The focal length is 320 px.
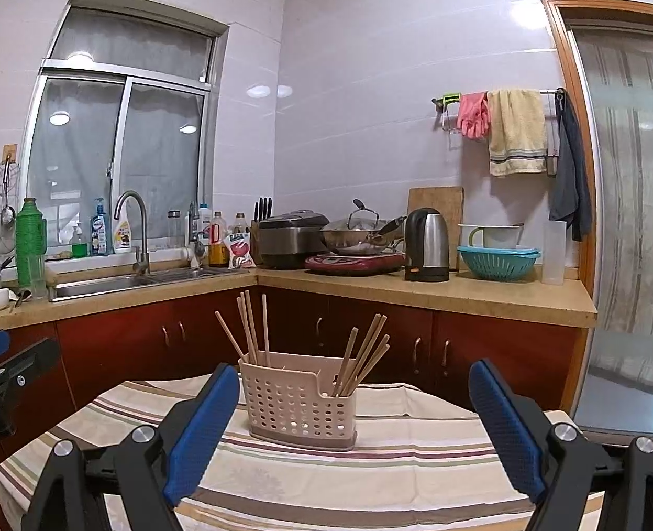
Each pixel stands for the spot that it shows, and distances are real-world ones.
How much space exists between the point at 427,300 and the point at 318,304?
1.293 ft

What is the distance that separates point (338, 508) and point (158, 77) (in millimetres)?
2023

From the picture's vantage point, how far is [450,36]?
1.19m

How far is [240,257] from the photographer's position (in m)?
1.47

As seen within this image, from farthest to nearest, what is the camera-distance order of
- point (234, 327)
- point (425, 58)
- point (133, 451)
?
point (425, 58), point (234, 327), point (133, 451)

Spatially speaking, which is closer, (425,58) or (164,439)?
(164,439)

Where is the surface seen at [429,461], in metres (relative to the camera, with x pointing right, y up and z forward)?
(0.156, -0.305, 0.416)

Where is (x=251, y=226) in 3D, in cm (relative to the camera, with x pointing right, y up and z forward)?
(-39.2, 20.4, 163.0)

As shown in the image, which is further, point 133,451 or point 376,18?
point 376,18

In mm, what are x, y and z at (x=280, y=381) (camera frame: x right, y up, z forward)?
(-72, -177, 467)

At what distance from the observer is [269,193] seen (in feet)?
6.63

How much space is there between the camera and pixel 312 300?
108.0 centimetres

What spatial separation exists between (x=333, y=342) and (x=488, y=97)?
1.12 m

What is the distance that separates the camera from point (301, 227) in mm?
1364

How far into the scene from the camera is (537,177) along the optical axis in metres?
1.04

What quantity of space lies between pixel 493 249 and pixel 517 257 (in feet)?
0.27

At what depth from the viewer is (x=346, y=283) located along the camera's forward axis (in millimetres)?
992

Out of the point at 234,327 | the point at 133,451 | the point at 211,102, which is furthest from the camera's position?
the point at 211,102

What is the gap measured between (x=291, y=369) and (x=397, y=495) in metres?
0.27

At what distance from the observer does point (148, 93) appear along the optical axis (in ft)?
4.82

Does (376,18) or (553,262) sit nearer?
(553,262)

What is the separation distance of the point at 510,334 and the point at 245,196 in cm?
163.6

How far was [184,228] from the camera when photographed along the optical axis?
62.75 inches
